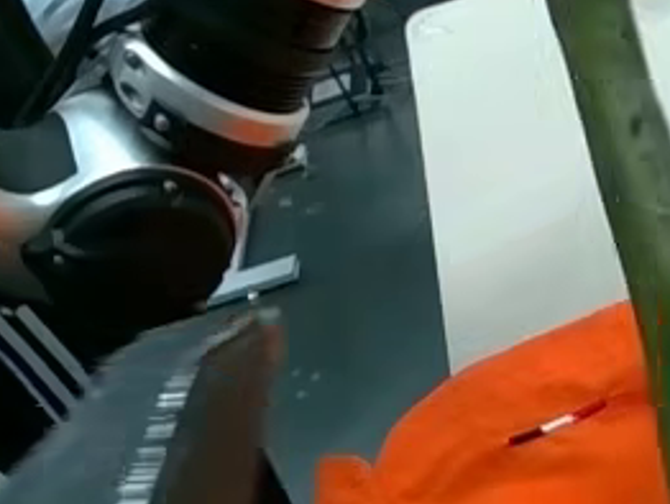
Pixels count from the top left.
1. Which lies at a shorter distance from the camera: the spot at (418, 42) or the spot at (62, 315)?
spot at (62, 315)
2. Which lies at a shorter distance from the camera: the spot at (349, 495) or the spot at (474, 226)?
spot at (349, 495)
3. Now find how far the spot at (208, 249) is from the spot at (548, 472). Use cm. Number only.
13
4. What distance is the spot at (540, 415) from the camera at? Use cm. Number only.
33
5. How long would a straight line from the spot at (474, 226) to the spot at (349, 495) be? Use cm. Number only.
16
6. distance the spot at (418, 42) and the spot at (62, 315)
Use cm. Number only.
36
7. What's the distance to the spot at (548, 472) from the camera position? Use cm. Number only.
32
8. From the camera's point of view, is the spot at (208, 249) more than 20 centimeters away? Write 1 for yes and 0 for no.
1
